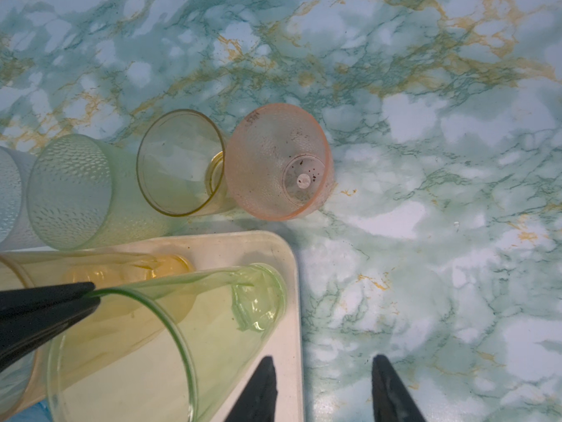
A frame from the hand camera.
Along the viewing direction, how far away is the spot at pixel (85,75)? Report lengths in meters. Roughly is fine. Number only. 0.35
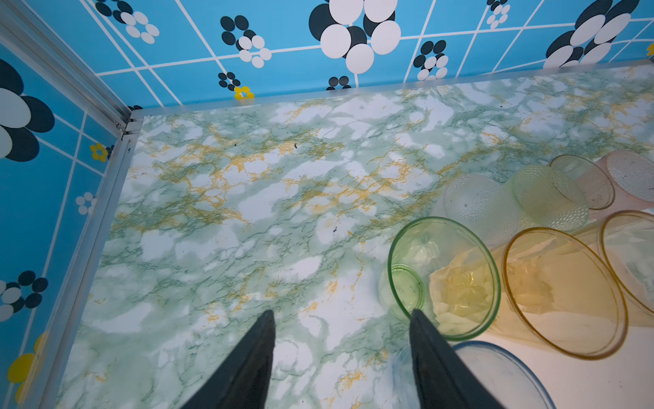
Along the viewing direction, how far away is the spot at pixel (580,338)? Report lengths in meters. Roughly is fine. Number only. 0.16
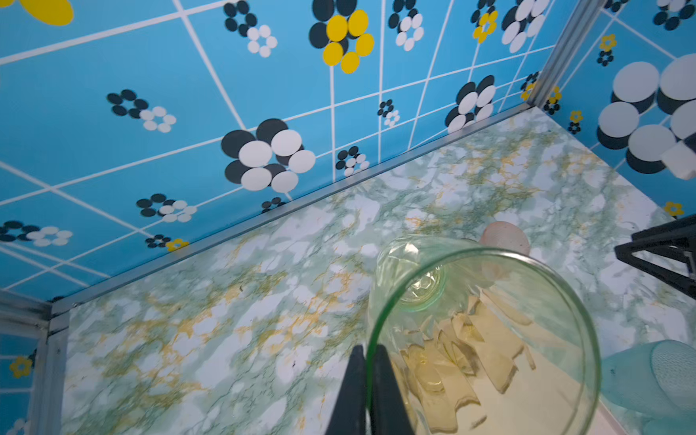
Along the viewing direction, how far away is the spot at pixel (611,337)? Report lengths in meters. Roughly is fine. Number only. 0.42
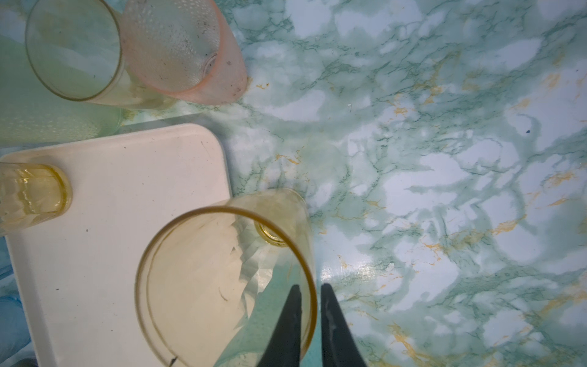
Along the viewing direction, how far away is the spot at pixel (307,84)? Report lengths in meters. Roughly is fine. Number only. 0.22
